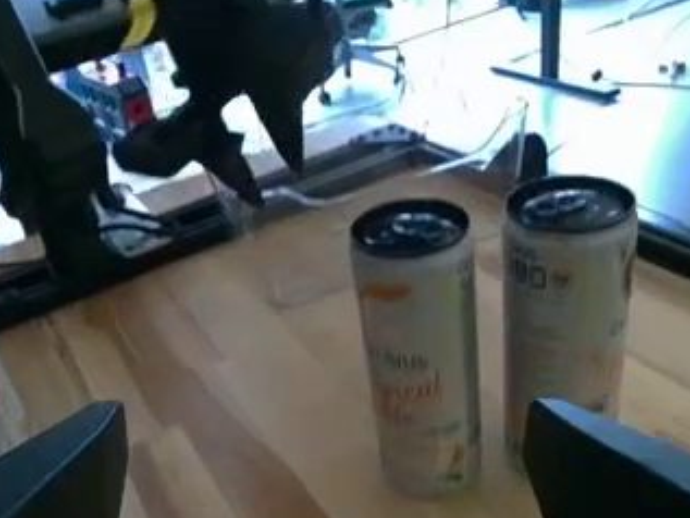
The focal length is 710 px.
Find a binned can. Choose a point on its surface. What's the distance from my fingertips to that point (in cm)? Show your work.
Where the fingertips would meet: pixel (337, 427), depth ≈ 10.9 cm
Binned can: pixel (571, 212), depth ≈ 31.2 cm
Forward = object depth - fingertip depth = 31.2 - 10.9 = 20.3 cm
Right of the fingertips ≈ 12.3 cm
Down from the fingertips ≈ -6.0 cm
Total distance = √(forward² + right² + down²) = √(20.3² + 12.3² + (-6.0)²) = 24.5 cm
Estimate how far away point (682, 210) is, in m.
2.140
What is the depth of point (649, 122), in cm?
268.5
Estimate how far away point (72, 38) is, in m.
1.090
